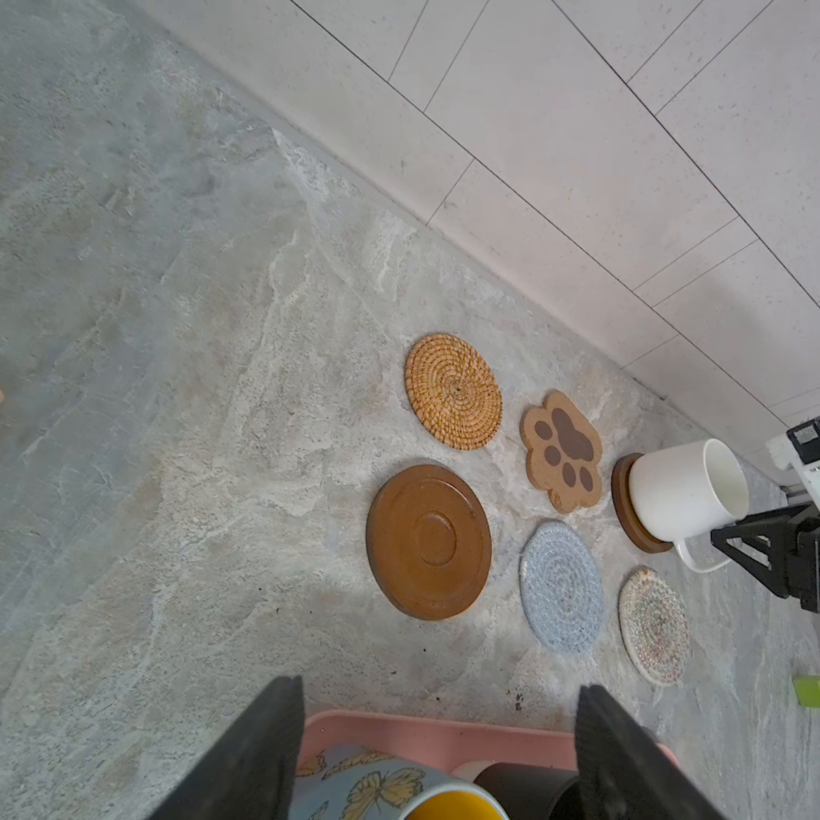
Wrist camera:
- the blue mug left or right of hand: left
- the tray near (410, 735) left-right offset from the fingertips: left 2 cm
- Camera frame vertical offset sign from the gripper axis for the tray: down
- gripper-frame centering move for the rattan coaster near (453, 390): right 2 cm; down 7 cm
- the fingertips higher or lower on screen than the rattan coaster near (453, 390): lower
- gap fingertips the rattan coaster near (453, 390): 34 cm
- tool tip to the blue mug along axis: 6 cm
